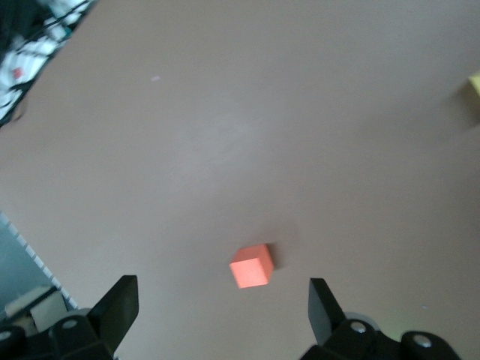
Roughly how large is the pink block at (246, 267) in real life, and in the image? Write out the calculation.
Physical size: about 8.7 cm
Edge pixels: (231, 271), (272, 262)
Size in the image = sqrt((272 - 231)^2 + (271 - 262)^2) = 42 px
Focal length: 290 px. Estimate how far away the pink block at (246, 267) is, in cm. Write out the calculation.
Depth = focal length * physical size / size in the image = 290 * 8.7 / 42 = 60.1 cm
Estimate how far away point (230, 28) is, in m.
0.504
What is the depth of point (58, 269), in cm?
83.7
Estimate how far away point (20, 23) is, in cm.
62.2
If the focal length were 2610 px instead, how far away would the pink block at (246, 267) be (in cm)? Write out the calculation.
Depth = focal length * physical size / size in the image = 2610 * 8.7 / 42 = 540.6 cm
